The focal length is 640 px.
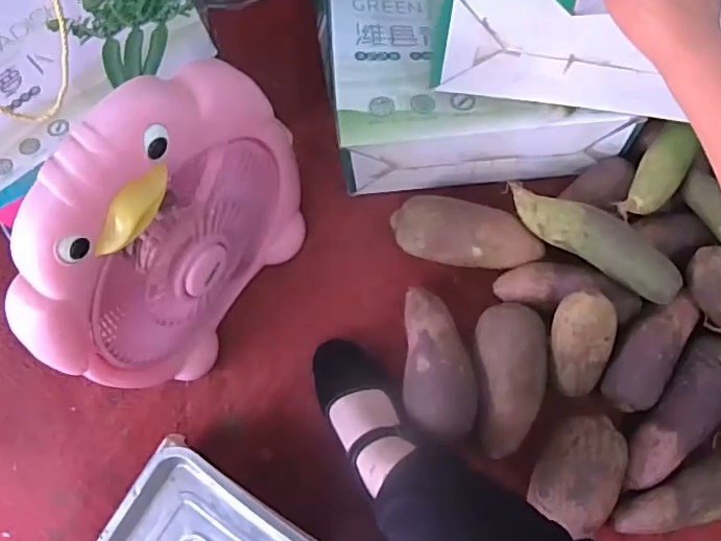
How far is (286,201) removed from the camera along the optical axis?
737 millimetres

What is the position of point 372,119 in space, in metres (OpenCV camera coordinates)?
(0.011, -0.163, 0.682)

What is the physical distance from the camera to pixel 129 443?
29.44 inches

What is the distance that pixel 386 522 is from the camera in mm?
545

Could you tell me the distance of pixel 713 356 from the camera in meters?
0.639

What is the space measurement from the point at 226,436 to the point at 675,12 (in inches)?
25.48

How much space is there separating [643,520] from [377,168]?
0.502 meters

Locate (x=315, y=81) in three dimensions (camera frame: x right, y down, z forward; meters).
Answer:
(-0.066, -0.256, 0.849)

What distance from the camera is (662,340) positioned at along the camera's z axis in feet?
2.120

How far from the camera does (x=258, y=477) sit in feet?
2.341

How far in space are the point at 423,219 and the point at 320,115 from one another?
0.218 meters

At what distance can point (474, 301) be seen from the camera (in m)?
0.745

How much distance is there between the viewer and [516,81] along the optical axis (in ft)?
2.107

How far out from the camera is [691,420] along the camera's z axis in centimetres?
63.0

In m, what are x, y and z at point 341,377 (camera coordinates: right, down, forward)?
(-0.023, 0.119, 0.713)
